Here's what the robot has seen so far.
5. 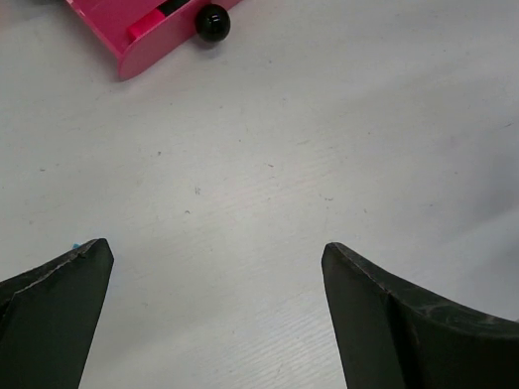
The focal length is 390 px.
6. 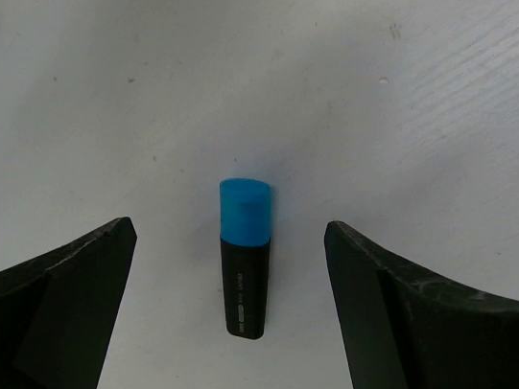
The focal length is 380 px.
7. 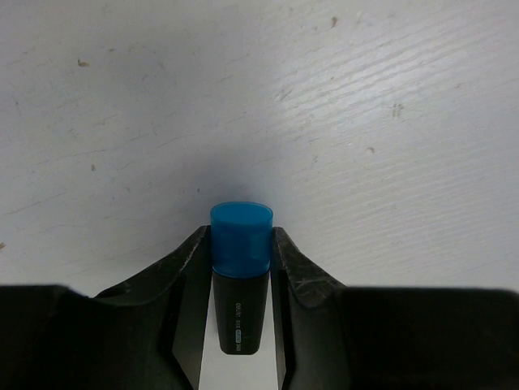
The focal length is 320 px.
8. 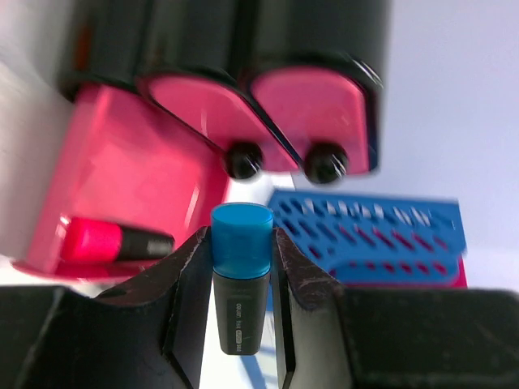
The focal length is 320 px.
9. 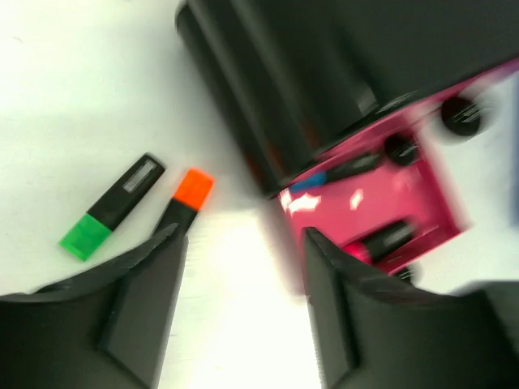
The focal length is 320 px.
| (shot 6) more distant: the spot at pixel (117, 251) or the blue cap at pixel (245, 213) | the blue cap at pixel (245, 213) |
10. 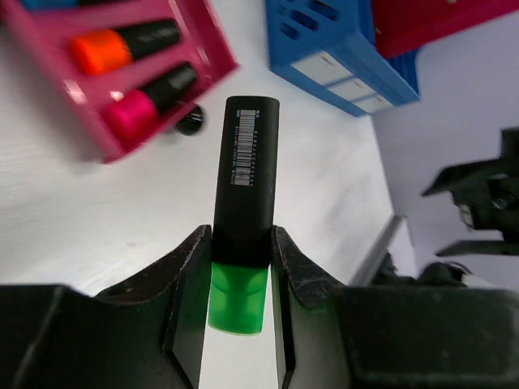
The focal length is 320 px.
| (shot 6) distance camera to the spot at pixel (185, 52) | 18 cm |
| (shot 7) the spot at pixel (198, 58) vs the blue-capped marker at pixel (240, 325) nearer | the spot at pixel (198, 58) |
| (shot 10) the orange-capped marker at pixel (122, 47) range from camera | 24 cm |
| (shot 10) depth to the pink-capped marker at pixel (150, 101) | 26 cm |
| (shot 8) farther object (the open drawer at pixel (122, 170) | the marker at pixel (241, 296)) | the open drawer |
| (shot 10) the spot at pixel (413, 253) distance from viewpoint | 90 cm |
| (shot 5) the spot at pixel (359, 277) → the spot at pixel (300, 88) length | 28 cm |
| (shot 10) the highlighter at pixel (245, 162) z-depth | 14 cm |
